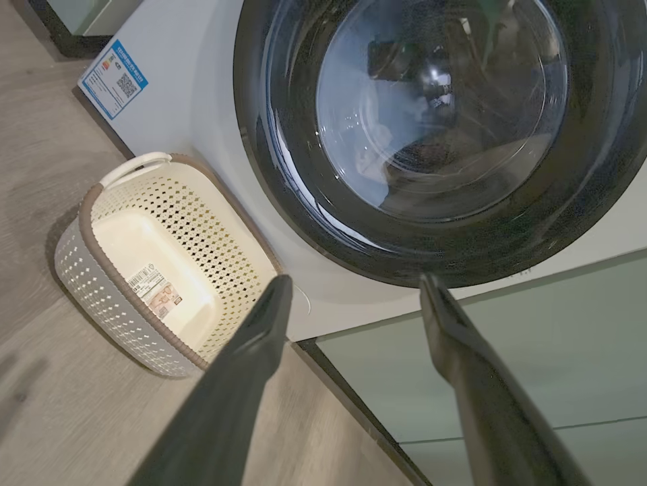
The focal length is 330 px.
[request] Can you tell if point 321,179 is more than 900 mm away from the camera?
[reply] Nope.
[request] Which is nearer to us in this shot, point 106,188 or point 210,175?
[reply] Point 106,188.
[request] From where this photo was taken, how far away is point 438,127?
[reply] 412 mm.
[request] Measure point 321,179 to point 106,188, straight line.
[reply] 259 mm.
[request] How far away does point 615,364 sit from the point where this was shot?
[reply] 510 mm.
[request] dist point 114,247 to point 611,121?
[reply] 670 mm.
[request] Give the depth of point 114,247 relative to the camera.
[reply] 522 mm.
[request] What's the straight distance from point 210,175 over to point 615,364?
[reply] 742 mm.
